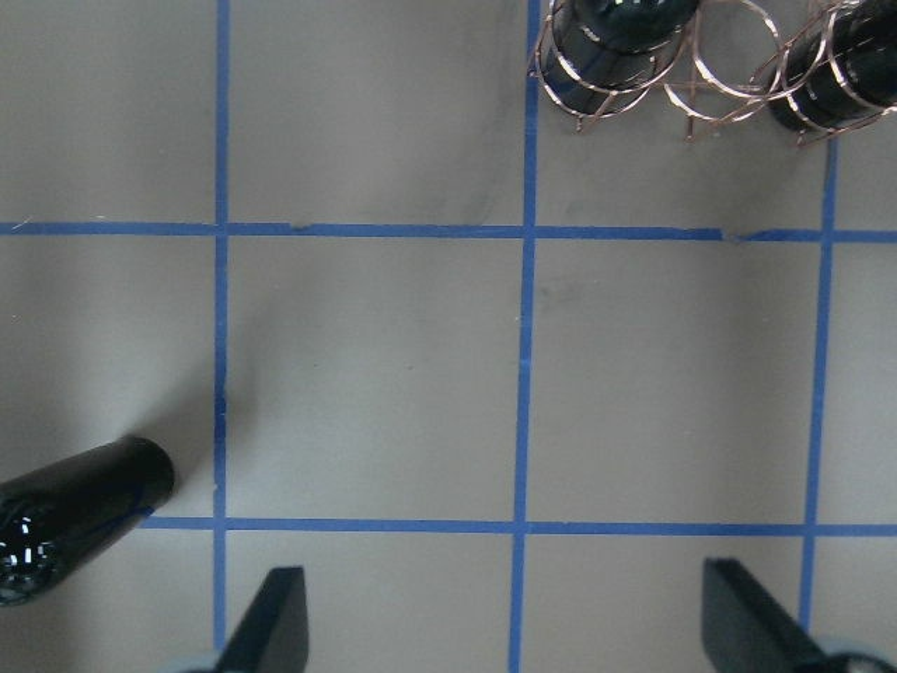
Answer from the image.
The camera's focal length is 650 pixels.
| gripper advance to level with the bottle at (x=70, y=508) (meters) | 0.250 |
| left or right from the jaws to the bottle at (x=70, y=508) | left |
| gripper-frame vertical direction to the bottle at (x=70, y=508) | down |
